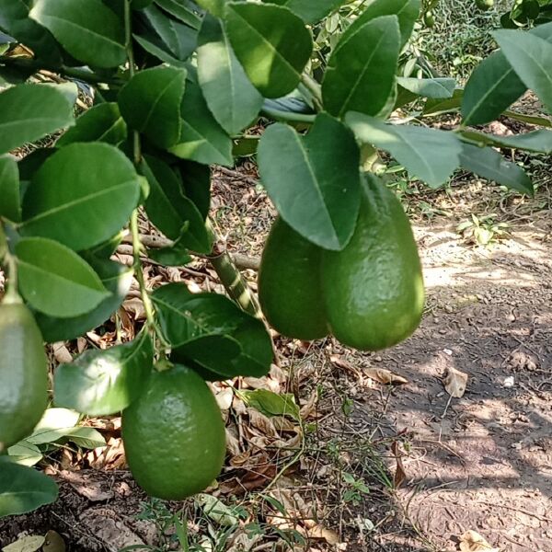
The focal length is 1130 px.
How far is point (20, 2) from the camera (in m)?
0.617
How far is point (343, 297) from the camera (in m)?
0.561
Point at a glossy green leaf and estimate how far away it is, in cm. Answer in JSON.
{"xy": [313, 179], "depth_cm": 54.4}
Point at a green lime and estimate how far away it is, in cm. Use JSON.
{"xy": [374, 275], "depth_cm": 56.0}
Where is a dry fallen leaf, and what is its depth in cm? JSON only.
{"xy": [399, 465], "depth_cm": 120.3}
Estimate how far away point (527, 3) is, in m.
0.844
